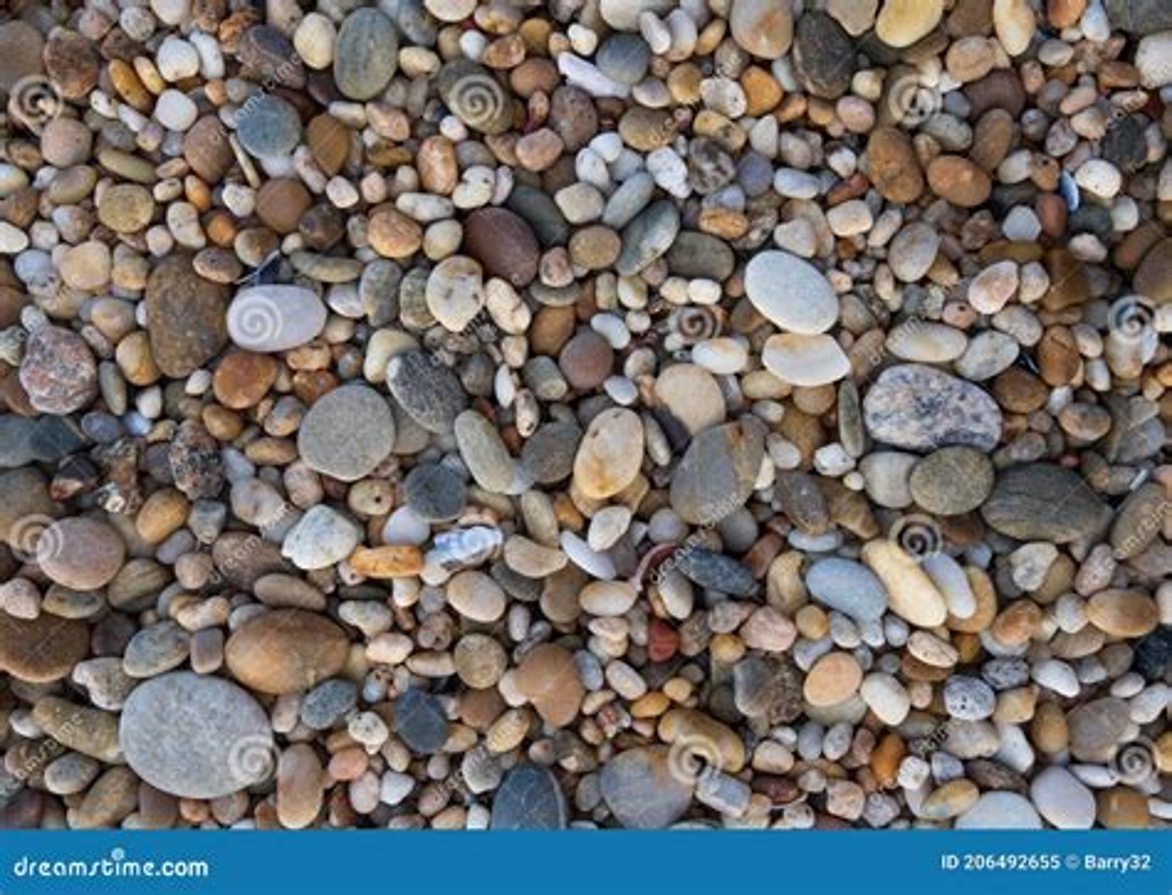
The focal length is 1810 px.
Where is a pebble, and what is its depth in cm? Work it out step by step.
Position in the image: (196, 735)
Endpoints: (122, 715), (273, 757)
Apparent size = √((273 − 122)² + (757 − 715)²) = 157 px
Real size ≈ 5.5 cm
Depth = focal length × real size ÷ apparent size = 1810 × 5.5 ÷ 157 = 63.4 cm
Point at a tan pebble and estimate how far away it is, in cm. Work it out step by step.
Position in the image: (906, 584)
Endpoints: (871, 542), (940, 624)
Apparent size = √((940 − 871)² + (624 − 542)²) = 107 px
Real size ≈ 3.8 cm
Depth = focal length × real size ÷ apparent size = 1810 × 3.8 ÷ 107 = 64.3 cm
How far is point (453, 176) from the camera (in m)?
0.641
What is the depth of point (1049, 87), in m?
0.647
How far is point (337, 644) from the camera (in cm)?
64.1
